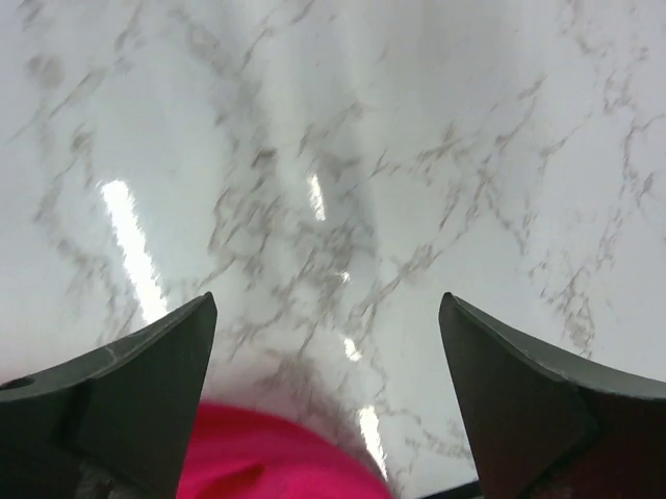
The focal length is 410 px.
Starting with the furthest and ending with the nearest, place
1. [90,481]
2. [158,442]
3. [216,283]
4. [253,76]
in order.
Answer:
[216,283]
[253,76]
[158,442]
[90,481]

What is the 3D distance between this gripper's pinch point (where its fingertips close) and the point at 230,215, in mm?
76

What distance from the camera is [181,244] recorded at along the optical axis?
19.6 cm

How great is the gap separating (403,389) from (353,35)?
0.19 meters

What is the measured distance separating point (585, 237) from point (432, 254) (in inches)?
3.65

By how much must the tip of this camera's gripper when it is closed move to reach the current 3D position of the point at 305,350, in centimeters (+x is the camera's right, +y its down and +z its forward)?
(-1.2, 3.4, 7.1)

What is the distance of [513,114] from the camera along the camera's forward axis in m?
0.21

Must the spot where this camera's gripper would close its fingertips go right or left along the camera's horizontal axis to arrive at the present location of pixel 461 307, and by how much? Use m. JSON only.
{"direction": "right", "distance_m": 0.043}

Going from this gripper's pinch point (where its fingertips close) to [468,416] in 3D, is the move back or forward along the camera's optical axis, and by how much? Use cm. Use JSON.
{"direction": "back", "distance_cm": 2.9}

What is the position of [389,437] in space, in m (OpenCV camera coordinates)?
(0.035, 0.113, 0.244)

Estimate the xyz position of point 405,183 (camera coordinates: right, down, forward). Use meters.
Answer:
(0.038, -0.034, 0.206)

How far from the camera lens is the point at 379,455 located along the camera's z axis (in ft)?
0.81

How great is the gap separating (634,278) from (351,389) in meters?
0.18

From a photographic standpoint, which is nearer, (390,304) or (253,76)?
(253,76)

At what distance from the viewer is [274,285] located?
20.8 centimetres

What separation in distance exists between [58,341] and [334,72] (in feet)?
0.61

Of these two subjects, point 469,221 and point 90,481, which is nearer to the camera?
point 90,481

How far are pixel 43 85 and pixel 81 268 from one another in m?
0.08

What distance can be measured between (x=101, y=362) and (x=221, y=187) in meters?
0.12

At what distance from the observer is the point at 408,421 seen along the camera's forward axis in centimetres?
24.3

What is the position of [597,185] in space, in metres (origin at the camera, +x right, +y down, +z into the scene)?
(0.148, -0.036, 0.224)

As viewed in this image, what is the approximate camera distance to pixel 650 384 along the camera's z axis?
0.07m

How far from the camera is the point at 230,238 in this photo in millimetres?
199

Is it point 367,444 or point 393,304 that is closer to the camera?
point 393,304

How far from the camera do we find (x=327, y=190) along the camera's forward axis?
201mm

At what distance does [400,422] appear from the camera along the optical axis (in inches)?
9.54

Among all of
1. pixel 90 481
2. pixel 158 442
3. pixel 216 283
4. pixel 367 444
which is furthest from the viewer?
pixel 367 444
